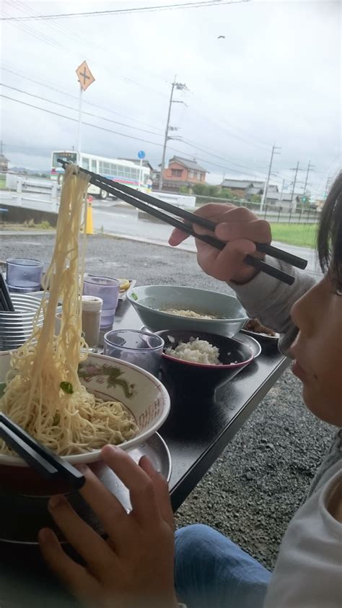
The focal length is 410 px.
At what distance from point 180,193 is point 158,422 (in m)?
1.72

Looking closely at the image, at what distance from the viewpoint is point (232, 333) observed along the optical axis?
101 cm

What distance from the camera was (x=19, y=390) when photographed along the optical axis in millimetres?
557

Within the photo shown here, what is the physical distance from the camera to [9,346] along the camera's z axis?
73 centimetres

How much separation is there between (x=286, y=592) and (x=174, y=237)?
0.60 metres

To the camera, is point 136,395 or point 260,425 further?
point 260,425

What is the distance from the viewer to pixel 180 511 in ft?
4.43

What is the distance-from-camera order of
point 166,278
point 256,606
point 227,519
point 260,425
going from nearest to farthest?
point 256,606 < point 227,519 < point 260,425 < point 166,278

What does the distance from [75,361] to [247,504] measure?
109cm

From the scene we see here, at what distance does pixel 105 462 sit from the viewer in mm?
422

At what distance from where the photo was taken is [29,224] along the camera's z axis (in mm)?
2891

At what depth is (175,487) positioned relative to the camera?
1.67 feet

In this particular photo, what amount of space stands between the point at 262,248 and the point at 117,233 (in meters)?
3.08

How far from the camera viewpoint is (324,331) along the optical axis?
0.51 metres

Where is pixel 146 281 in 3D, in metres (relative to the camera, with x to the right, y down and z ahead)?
(-0.16, -0.14, 2.72)

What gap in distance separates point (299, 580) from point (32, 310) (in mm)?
640

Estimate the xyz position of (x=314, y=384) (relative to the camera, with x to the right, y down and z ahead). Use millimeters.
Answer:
(177, 100, 513)

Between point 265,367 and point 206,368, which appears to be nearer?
point 206,368

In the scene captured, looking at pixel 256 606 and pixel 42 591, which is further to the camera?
pixel 256 606

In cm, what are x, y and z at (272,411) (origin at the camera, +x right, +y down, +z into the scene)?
(49, 52, 201)

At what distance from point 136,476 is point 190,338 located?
0.47m

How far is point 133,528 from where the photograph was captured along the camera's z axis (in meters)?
0.42

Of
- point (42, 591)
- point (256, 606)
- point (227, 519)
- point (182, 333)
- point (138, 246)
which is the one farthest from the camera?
point (138, 246)
